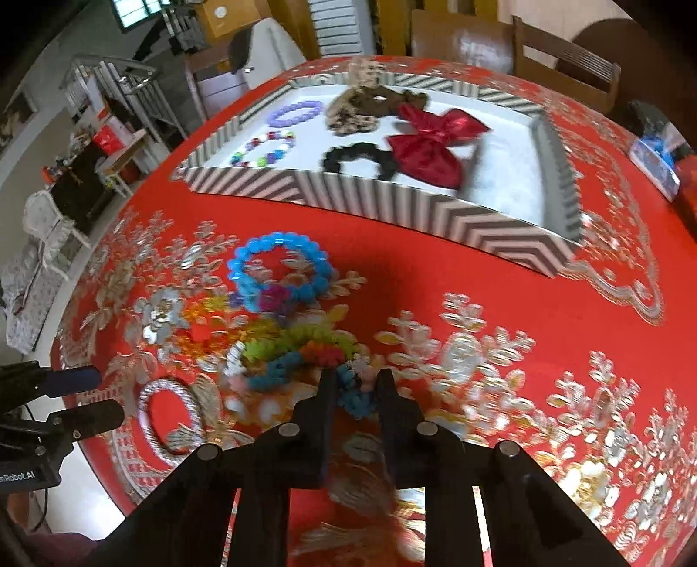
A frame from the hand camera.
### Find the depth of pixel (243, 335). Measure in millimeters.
149 mm.

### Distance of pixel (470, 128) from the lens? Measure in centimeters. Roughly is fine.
18 cm.

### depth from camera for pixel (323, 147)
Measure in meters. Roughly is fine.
0.22 m.

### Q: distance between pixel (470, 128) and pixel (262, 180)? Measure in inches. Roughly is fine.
7 in.

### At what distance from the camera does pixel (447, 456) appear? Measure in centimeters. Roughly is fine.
6 cm.

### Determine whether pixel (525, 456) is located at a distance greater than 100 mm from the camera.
No.

